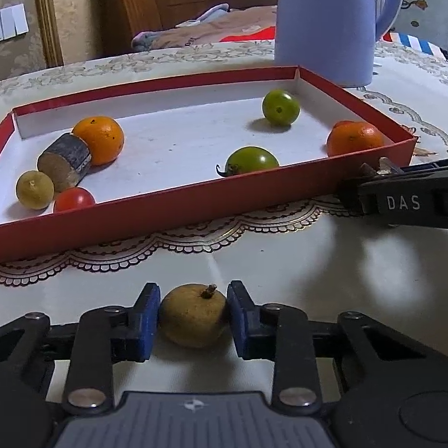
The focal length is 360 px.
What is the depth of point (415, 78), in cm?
47.8
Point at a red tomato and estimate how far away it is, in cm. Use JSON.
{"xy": [75, 195], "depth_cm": 20.9}
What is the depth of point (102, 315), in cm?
9.6
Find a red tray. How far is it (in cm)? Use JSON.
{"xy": [181, 125], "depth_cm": 33.2}
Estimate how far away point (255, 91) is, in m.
0.375
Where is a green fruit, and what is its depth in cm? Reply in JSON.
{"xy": [280, 106], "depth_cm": 30.4}
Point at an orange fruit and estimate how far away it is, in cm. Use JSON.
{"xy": [101, 134], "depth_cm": 26.5}
